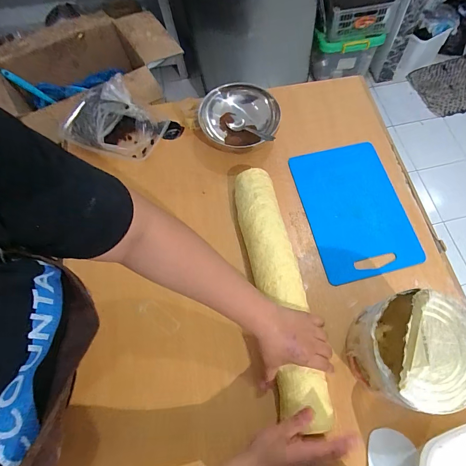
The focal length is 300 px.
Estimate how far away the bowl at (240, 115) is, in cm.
65.9
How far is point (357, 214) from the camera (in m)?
0.623
